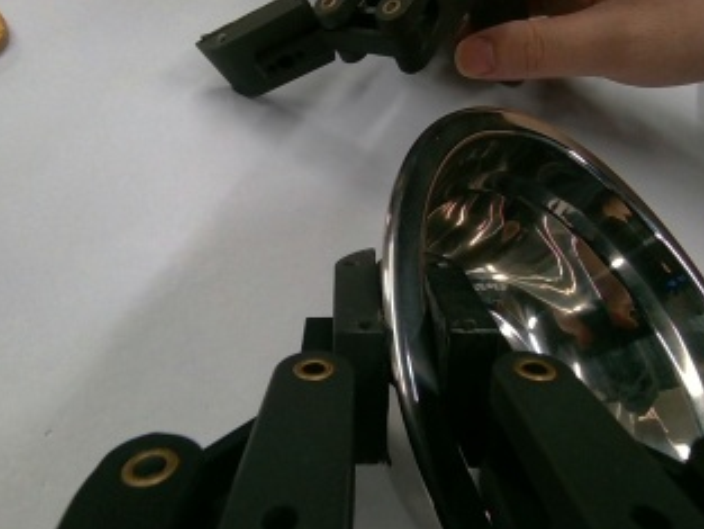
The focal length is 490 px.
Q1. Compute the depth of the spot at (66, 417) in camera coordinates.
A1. That's 11.0 cm.

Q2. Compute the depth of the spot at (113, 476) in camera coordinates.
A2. That's 5.5 cm.

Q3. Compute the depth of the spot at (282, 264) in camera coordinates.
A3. That's 14.7 cm.

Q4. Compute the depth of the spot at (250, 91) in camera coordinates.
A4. That's 16.7 cm.

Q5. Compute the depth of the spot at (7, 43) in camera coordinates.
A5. That's 15.0 cm.

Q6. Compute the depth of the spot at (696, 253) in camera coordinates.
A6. That's 22.4 cm.

